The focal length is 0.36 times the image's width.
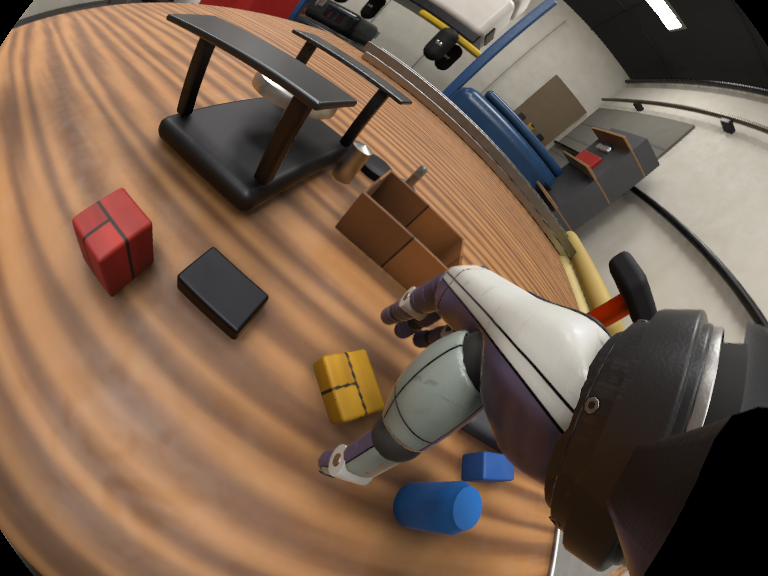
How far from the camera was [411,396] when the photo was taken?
83mm

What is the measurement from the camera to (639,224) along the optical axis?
5.923ft

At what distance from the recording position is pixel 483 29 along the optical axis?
204.0 cm

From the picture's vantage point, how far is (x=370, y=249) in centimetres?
29.8

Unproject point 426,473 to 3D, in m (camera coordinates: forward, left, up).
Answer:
(0.204, -0.038, -0.166)

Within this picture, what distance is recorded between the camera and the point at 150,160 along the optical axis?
17.7 centimetres

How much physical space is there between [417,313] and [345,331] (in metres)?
0.090

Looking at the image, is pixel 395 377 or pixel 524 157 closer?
pixel 395 377

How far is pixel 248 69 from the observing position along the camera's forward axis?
376 millimetres

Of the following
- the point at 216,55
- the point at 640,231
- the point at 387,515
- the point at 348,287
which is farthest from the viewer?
the point at 640,231

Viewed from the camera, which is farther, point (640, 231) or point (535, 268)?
point (640, 231)

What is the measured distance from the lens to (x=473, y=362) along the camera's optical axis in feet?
0.250

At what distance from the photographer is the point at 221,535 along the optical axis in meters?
0.093

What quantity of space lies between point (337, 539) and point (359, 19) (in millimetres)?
5521

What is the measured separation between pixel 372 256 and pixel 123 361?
10.08 inches

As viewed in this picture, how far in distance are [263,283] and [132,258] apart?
10.7 cm

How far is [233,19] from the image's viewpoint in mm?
525

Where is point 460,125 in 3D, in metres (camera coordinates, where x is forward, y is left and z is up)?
(1.249, -0.410, 0.871)

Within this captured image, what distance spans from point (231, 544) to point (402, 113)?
1.070 meters

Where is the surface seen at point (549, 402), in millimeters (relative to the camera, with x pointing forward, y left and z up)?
(47, -35, -24)

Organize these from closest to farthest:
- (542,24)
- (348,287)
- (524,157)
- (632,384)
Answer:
(632,384), (348,287), (524,157), (542,24)

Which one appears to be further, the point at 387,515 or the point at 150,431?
the point at 387,515

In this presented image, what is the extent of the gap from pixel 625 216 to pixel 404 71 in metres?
2.645
